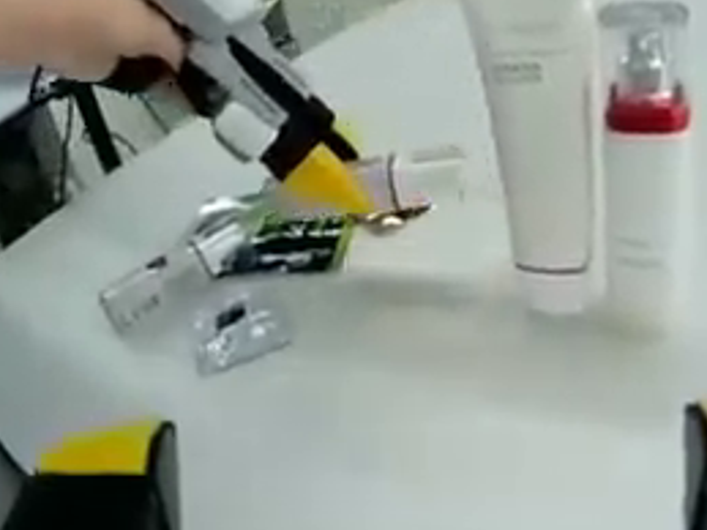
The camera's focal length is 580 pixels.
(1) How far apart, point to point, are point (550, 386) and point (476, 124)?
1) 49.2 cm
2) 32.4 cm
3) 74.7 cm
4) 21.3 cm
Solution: 2
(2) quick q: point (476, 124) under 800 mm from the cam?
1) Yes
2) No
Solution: 1
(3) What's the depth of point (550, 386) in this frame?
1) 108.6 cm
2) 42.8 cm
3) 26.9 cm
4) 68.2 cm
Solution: 3
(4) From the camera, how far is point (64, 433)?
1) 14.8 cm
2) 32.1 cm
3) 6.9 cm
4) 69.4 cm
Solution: 2
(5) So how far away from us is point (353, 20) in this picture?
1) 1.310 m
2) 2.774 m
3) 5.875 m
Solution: 2
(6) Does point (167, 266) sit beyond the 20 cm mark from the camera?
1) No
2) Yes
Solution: 2
